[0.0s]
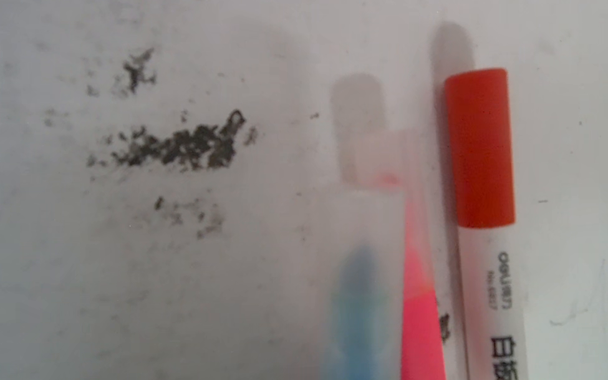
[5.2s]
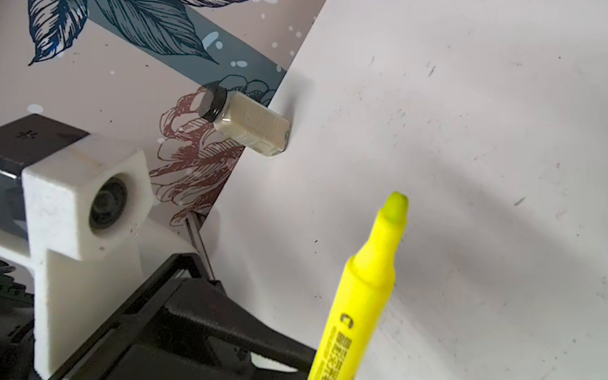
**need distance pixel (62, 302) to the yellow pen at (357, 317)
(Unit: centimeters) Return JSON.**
{"answer_cm": 10.9}

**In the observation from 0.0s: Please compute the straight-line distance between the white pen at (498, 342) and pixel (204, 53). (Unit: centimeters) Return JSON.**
{"answer_cm": 9.7}

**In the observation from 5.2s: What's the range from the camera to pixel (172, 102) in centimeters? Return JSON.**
{"answer_cm": 65.6}

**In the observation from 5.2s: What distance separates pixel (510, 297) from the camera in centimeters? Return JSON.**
{"answer_cm": 24.9}

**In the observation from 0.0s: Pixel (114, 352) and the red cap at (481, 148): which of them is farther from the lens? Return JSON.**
{"answer": "red cap at (481, 148)"}

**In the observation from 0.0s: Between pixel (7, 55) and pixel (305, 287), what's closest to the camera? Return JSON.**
{"answer": "pixel (7, 55)"}

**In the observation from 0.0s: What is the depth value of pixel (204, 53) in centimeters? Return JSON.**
{"answer_cm": 8.8}

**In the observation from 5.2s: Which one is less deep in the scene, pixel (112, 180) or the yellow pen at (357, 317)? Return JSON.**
{"answer": "yellow pen at (357, 317)"}

